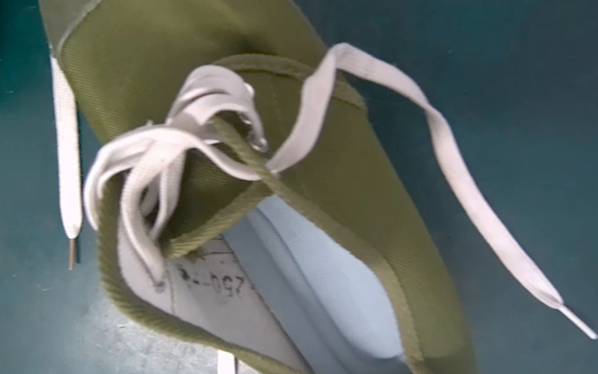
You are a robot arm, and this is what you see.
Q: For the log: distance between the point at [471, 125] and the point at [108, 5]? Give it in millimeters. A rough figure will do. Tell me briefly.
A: 175 millimetres
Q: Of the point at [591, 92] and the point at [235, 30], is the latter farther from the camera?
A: No
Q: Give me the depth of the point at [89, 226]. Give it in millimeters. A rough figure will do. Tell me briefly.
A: It's 217 millimetres away.
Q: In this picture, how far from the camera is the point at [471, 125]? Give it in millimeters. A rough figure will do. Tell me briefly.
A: I'd estimate 207 millimetres.
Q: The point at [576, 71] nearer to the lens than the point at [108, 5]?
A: No
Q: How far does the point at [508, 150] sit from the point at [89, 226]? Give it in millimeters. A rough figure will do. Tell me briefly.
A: ~228 millimetres
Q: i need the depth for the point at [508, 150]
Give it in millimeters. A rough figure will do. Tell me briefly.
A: It's roughly 208 millimetres from the lens.
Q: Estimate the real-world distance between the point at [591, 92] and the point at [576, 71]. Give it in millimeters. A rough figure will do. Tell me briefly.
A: Close to 12 millimetres.
